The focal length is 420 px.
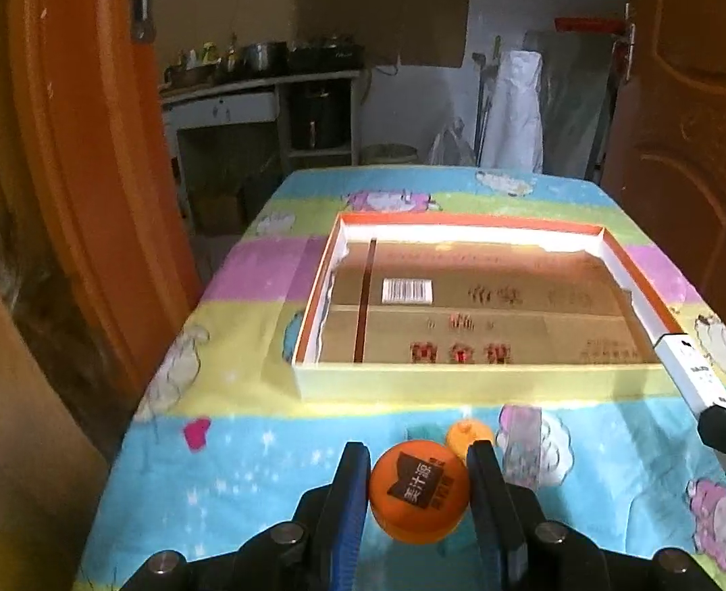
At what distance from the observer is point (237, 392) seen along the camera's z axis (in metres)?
0.280

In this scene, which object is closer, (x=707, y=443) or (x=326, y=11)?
(x=707, y=443)

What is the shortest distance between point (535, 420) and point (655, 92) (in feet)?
3.343

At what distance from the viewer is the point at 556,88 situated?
1578mm

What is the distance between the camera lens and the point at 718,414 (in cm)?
12.3

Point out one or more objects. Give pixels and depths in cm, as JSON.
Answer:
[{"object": "white box", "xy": [692, 371], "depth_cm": 15.0}, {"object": "orange round lid", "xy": [419, 500], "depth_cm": 10.2}, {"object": "tray", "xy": [479, 381], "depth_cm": 24.8}]

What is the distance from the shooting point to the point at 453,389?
0.253 meters

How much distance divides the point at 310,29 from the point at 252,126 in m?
0.643

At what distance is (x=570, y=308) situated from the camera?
0.331 metres

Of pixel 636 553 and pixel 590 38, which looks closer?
pixel 636 553

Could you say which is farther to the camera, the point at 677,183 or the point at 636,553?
the point at 677,183

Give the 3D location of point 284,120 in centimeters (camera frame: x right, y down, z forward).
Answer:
(-36.1, -77.5, 170.1)

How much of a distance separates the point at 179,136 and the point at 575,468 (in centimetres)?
199.2

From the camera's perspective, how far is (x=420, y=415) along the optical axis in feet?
0.838

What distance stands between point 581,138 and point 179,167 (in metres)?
1.775

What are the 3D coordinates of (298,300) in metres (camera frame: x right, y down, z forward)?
(-0.058, 0.004, 0.367)

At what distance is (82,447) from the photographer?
0.219m

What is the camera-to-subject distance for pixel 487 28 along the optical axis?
1.795 meters
